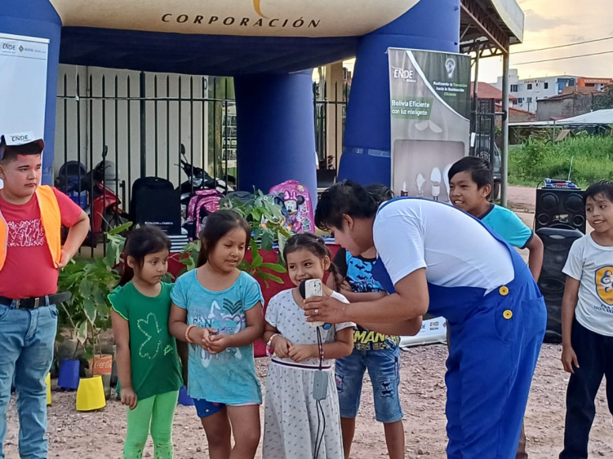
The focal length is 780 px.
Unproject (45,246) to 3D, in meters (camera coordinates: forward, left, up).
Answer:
(3.63, 1.21, -0.08)

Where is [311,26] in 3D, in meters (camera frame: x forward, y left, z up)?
(6.56, -0.04, 1.70)

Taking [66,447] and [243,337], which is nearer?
[243,337]

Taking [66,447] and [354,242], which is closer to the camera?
[354,242]

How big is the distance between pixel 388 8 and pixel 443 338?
2.78 m

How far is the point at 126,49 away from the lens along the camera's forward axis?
7304 mm

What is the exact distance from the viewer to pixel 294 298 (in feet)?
10.7

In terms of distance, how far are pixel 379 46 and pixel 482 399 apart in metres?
4.51

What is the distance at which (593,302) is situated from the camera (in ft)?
12.5

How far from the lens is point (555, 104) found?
57.8 m

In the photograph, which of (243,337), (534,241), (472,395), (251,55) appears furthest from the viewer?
(251,55)

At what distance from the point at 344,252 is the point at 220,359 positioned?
0.96m

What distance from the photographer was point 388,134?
6576 mm

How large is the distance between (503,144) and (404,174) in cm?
1058

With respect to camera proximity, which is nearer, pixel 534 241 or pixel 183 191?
pixel 534 241

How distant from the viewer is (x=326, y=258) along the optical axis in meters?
3.25

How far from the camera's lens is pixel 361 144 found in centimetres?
672

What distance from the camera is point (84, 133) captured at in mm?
12093

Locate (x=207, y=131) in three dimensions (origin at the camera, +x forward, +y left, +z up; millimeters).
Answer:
(14503, 1829, 1814)

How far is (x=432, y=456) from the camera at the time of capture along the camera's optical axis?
13.6ft

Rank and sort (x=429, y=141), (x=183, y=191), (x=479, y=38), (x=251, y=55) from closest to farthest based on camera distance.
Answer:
(x=429, y=141) < (x=251, y=55) < (x=183, y=191) < (x=479, y=38)

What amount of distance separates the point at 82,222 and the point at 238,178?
627 centimetres

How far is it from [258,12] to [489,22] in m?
10.1
